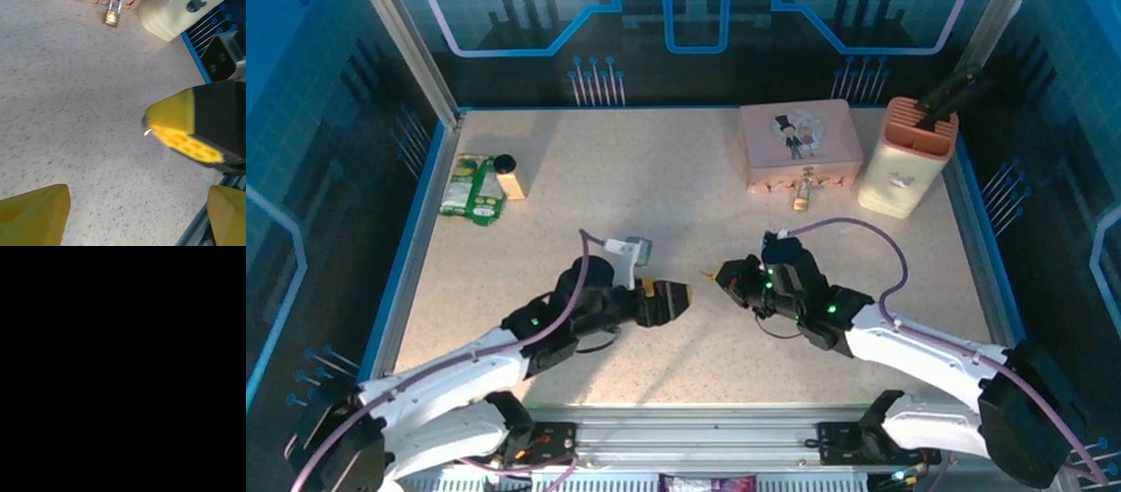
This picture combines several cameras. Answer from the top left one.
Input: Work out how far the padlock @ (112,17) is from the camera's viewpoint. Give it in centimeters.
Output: 39.5 centimeters
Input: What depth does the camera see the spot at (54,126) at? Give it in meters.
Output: 0.255 meters
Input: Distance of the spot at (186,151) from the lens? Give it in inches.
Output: 6.1 inches
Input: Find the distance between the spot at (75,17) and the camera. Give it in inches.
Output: 14.0 inches
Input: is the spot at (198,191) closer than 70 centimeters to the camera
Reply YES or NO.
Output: YES
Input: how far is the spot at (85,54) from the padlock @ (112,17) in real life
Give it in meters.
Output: 0.119 meters
